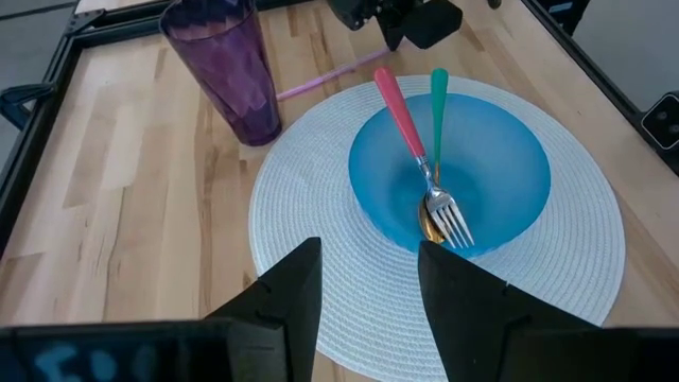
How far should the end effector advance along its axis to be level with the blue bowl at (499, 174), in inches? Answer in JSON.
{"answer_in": 9.0}
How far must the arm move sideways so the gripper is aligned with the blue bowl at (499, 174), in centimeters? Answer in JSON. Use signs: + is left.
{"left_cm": -14.4}
